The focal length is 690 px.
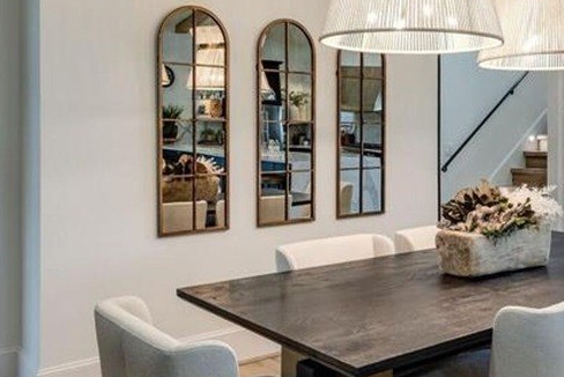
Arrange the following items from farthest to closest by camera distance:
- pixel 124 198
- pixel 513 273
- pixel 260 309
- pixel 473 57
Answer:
pixel 473 57, pixel 124 198, pixel 513 273, pixel 260 309

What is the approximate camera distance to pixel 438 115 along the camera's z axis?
4.58 meters

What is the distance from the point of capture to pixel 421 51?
2.44 metres

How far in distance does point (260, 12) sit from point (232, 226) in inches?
47.0

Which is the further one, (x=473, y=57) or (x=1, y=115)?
(x=473, y=57)

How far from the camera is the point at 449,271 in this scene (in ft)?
8.34

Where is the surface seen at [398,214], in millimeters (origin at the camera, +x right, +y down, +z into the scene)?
(771, 167, 4473)

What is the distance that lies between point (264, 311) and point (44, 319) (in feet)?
5.21

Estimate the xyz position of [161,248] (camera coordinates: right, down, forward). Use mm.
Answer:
(-594, 292, 3624)

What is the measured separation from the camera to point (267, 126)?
12.8 feet

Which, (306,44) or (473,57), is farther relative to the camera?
(473,57)

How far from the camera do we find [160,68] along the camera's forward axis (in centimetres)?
352

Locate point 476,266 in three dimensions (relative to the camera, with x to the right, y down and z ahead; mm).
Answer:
(717, 285, 2475)

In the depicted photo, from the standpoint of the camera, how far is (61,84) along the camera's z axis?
3273 mm

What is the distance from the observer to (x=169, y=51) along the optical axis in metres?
3.55

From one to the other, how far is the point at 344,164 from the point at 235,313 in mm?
2226

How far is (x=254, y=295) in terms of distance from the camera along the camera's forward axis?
2321mm

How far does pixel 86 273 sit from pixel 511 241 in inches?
78.1

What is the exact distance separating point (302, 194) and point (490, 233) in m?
1.69

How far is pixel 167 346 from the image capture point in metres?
1.58

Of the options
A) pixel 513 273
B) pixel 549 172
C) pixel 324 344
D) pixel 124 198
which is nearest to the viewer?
pixel 324 344

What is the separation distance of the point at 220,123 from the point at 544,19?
186cm

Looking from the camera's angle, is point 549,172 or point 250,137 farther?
point 549,172
